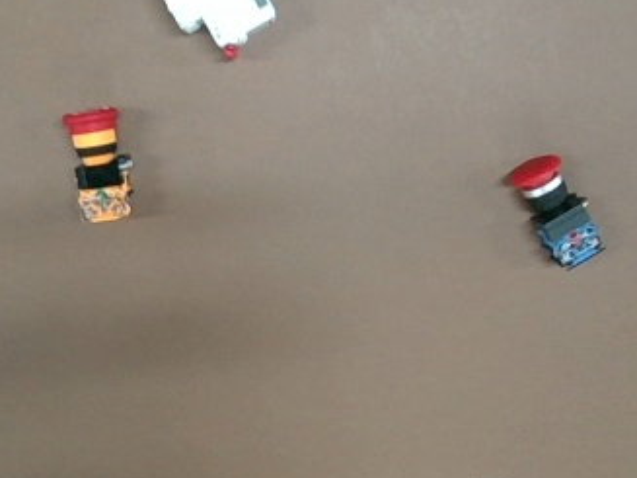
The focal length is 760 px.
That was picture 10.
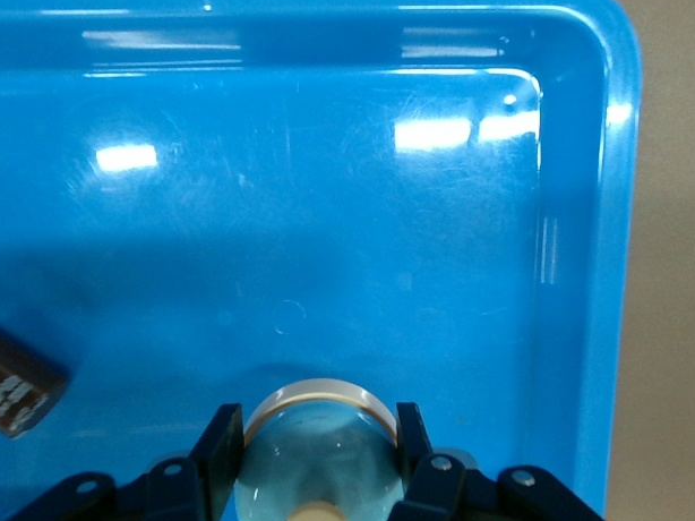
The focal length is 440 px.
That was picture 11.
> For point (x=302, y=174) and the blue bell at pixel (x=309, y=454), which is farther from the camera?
Between the blue bell at pixel (x=309, y=454) and point (x=302, y=174), the one that lies farther from the camera is point (x=302, y=174).
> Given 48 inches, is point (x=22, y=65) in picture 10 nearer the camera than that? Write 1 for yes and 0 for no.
1
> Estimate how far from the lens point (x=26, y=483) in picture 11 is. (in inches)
Point (x=26, y=483) in picture 11 has a depth from the camera of 8.4 inches.
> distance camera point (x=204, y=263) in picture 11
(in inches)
The distance from the camera to point (x=204, y=263) in picture 11 is 7.7 inches.
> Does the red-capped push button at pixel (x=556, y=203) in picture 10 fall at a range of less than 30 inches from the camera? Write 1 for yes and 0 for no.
1
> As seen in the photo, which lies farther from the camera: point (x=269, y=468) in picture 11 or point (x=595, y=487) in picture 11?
From the camera's viewpoint, the farther of point (x=269, y=468) in picture 11 and point (x=595, y=487) in picture 11 is point (x=595, y=487) in picture 11.
